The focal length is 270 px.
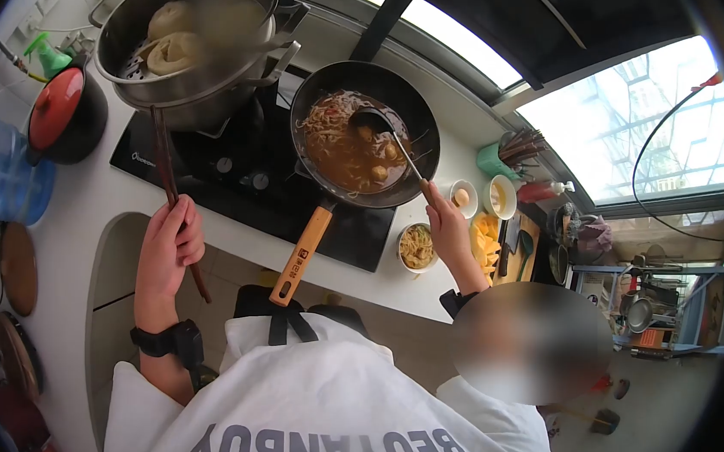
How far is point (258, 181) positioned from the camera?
527mm

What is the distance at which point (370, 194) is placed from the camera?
55.1cm

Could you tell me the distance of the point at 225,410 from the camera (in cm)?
18.5

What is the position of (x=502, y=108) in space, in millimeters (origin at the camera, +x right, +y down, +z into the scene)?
(393, -322, 603)

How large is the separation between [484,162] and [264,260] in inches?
27.78

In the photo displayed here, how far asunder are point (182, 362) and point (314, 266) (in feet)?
1.239

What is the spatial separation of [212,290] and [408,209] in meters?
1.033

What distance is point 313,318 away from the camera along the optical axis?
480 mm

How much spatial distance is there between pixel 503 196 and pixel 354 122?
0.565 metres

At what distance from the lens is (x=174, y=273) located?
0.243 metres

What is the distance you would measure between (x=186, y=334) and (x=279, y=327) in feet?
0.734

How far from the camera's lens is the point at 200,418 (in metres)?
0.167

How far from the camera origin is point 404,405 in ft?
0.866

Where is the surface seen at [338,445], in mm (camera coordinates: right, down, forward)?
(-17, 202, 180)

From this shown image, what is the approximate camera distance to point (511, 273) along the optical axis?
0.830 meters

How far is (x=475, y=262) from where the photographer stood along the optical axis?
420mm

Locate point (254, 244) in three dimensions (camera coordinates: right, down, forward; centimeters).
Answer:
(-24.0, 4.2, 55.7)
